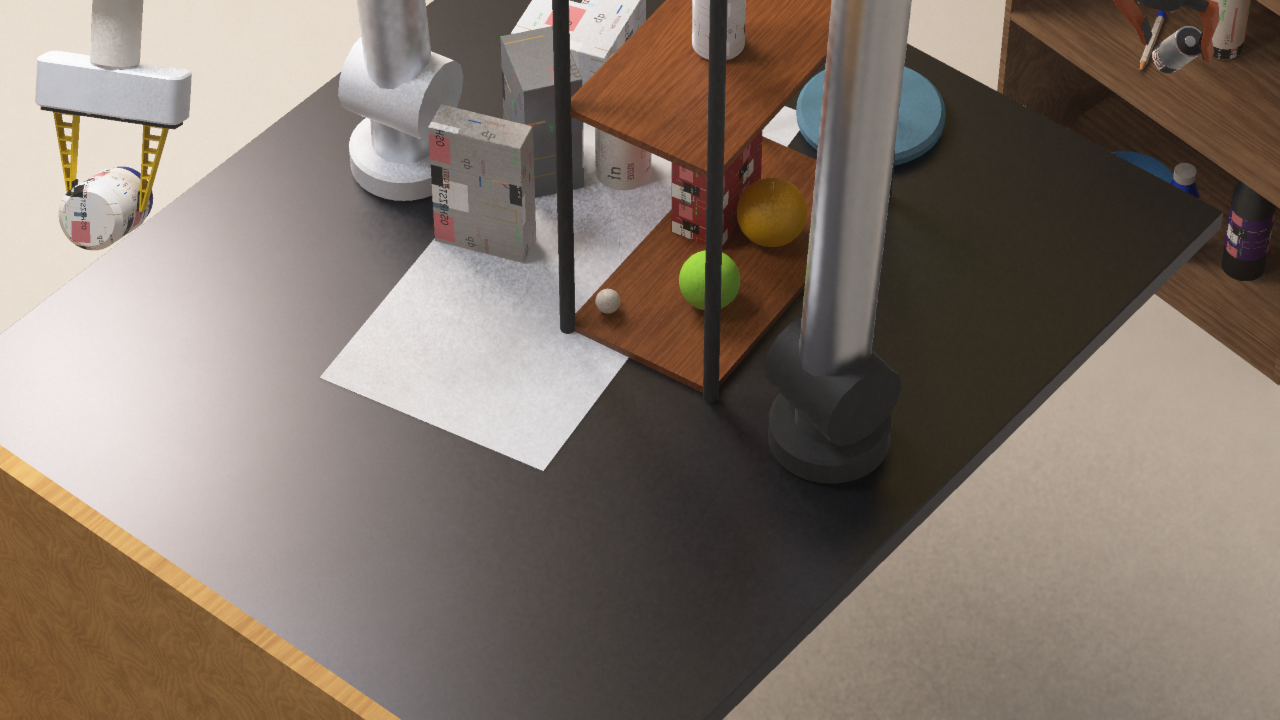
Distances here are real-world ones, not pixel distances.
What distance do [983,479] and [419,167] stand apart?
1.11m

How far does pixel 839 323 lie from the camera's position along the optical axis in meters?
3.58

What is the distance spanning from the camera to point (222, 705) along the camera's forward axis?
11.116ft

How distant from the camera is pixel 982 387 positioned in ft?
12.50

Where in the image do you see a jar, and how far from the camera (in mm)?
[103,208], 3422 mm

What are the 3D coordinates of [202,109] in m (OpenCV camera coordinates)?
(-0.629, -0.360, 5.262)

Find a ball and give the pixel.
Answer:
(607, 301)

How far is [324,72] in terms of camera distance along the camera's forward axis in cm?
531.5

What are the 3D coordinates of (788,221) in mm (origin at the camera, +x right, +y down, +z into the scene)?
(158, -147, 3890)

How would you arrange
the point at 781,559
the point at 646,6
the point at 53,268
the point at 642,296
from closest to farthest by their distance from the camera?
the point at 781,559 → the point at 642,296 → the point at 646,6 → the point at 53,268

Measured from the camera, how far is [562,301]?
382.8 cm

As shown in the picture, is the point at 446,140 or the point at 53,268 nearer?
the point at 446,140

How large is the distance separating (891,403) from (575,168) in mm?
506

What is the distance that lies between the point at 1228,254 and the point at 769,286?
1287mm

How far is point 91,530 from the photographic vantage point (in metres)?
3.35

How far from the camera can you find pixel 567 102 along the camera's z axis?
3.62m

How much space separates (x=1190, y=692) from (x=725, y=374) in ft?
3.36

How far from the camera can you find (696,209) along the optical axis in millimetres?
3905

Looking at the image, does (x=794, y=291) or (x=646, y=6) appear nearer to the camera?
(x=794, y=291)
